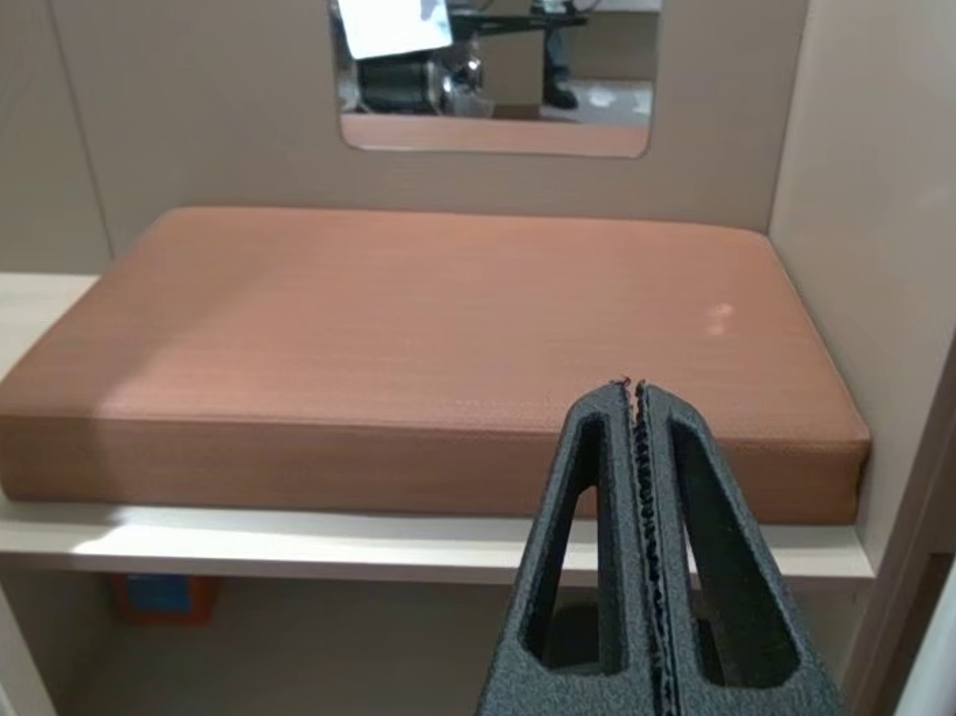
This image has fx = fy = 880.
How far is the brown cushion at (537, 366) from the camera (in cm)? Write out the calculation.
Real size: about 67.1 cm
Opposite edges: (29, 351), (839, 375)
Size in the image = sqrt((839 - 29)^2 + (375 - 351)^2) = 810 px
Distance = focal length * real size / size in the image = 880 * 67.1 / 810 = 72.9 cm
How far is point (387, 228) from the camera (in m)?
0.963
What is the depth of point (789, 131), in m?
0.951
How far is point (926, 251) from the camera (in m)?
0.599
